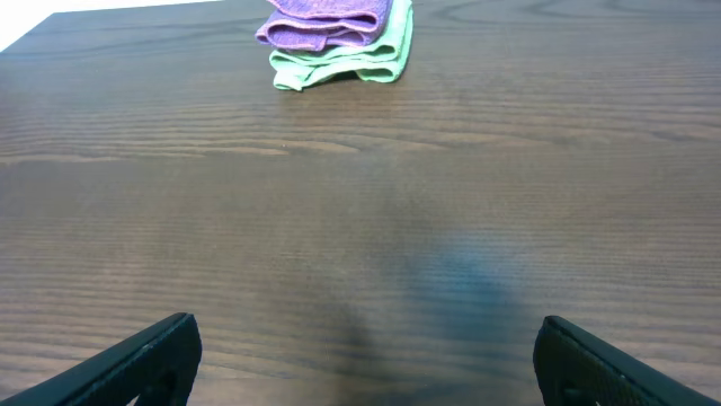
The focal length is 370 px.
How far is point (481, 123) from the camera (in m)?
0.321
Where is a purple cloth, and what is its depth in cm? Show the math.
Pixel: (311, 24)
Endpoints: (263, 25), (384, 25)
Span in the image = 384 - 263 = 121 px
Actual span: about 11.5 cm
Distance from the camera = focal length * actual span / span in the image = 370 * 11.5 / 121 = 35.2 cm
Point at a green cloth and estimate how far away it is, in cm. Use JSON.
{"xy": [306, 68], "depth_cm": 36.9}
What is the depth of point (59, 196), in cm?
31.0
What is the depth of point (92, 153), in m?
0.343
